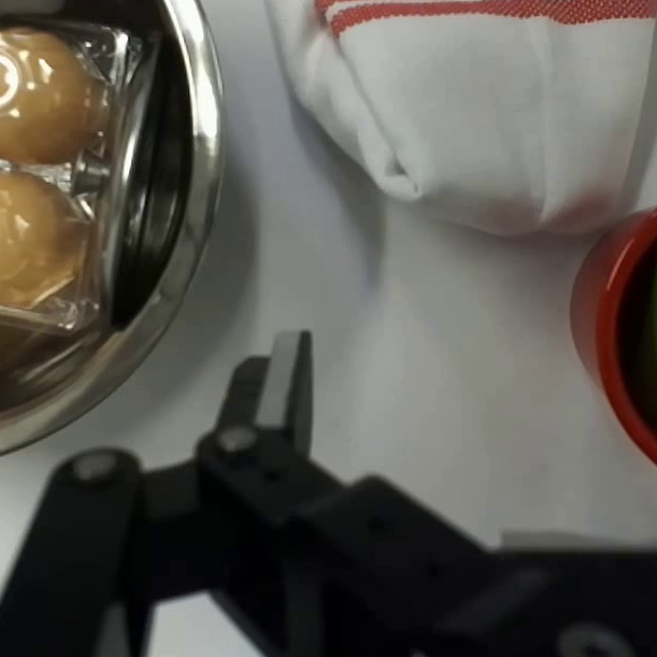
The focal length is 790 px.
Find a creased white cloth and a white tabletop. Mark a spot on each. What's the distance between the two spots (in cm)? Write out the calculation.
Creased white cloth: at (484, 83), depth ≈ 24.8 cm
White tabletop: at (440, 384), depth ≈ 30.0 cm
Gap in the image plane ≈ 10.2 cm
Depth gap = 30.0 − 24.8 = 5.2 cm
Total distance = √(gap in the image plane² + depth gap²) = √(10.2² + 5.2²) = 11.4 cm
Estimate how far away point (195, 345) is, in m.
0.309
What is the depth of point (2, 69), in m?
0.255
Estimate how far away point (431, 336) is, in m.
0.300
